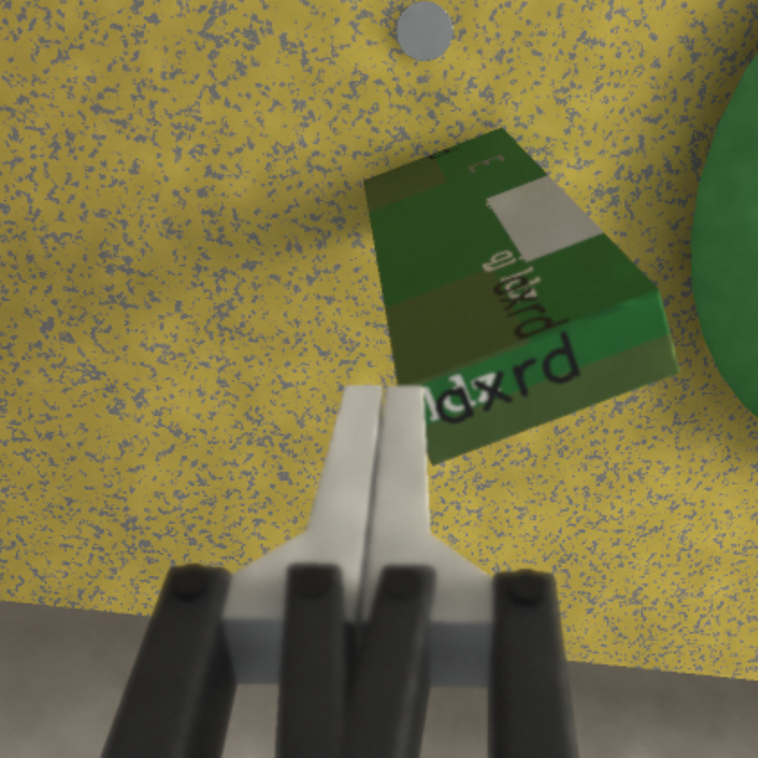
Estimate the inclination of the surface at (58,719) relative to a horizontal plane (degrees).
90
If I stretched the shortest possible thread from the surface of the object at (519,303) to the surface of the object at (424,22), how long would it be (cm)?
3.4
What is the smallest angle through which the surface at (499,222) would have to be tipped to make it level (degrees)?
90
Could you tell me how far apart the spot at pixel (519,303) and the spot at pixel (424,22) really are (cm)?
16.5
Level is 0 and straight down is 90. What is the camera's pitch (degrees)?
62
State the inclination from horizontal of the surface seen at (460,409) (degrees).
0
